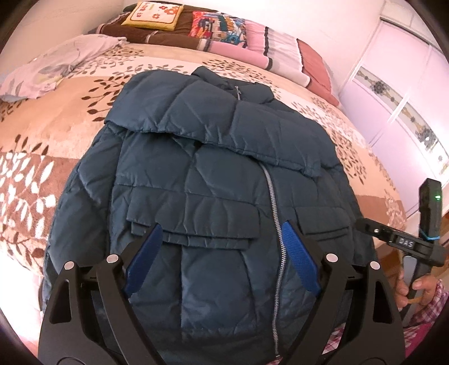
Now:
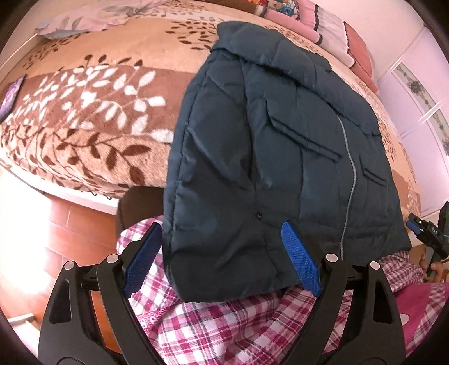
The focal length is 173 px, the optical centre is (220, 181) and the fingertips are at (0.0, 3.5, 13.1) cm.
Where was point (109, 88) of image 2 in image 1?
[22, 184]
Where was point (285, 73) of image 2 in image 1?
[177, 135]
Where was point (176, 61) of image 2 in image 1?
[73, 144]
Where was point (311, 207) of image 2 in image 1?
[198, 319]
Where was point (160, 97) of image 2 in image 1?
[52, 195]
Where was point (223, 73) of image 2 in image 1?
[93, 164]
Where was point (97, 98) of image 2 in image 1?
[16, 195]
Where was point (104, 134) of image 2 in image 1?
[21, 235]
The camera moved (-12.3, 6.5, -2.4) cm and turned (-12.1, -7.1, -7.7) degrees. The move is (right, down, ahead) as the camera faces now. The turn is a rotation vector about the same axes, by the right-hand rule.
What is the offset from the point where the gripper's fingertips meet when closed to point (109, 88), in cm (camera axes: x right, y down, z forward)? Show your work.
In image 1: (22, 184)
Lens distortion: too large to triangulate
Depth ≈ 17.6 cm
Right of the camera ≈ -15.4 cm
Down from the camera ≈ -12.9 cm
From the fingertips = (right, down, depth) - fingertips = (-15.4, -12.9, 17.6) - (0.0, 3.5, 13.1) = (-15.4, -16.4, 4.5) cm
Between the fingers? no
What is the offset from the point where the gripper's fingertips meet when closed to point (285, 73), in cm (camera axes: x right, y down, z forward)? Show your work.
In image 1: (177, 135)
Lens distortion: too large to triangulate
Depth ≈ 22.9 cm
Right of the camera ≈ 10.6 cm
Down from the camera ≈ -17.8 cm
From the fingertips = (right, down, depth) - fingertips = (10.6, -17.8, 22.9) - (0.0, 3.5, 13.1) = (10.6, -21.3, 9.8) cm
Between the fingers? no
